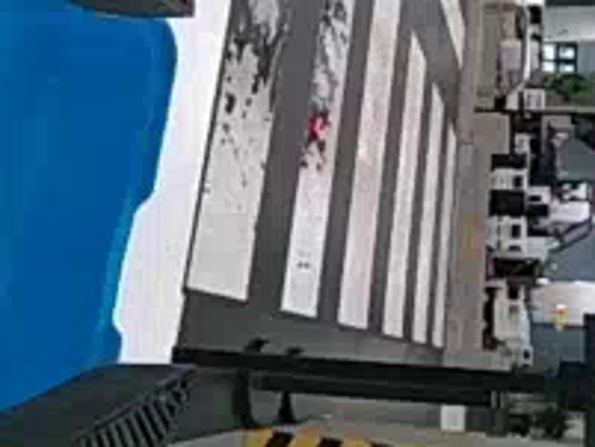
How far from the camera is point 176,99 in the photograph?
60.4 cm

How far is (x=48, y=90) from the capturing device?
1.466 ft

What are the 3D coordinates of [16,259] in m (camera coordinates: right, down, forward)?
(-0.166, 0.020, 0.430)

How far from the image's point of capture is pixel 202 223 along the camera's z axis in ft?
7.094

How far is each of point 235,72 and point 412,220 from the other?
2697 mm

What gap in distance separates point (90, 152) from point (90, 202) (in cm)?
3.3

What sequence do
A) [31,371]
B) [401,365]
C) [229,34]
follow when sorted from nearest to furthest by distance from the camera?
[31,371] < [401,365] < [229,34]

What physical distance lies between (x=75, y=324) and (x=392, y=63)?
3.830m

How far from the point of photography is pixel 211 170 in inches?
86.25

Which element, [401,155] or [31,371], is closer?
[31,371]

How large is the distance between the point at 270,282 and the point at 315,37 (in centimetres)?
111.8

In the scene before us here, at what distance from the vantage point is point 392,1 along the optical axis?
3.949m

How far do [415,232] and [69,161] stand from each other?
4.471 m

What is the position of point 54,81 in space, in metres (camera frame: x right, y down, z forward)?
(-0.153, -0.093, 0.448)

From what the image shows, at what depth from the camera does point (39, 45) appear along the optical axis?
17.33 inches

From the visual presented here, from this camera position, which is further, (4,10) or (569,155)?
(569,155)

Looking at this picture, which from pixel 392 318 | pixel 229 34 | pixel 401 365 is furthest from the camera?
pixel 392 318

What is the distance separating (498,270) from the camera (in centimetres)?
702.8

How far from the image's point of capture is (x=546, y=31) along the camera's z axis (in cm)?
669.0

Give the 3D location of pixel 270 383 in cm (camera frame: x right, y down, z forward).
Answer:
(-8.7, 61.1, 257.2)

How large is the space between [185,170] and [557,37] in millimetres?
6994

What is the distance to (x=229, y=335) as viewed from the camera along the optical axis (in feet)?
7.707

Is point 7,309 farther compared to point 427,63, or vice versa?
point 427,63
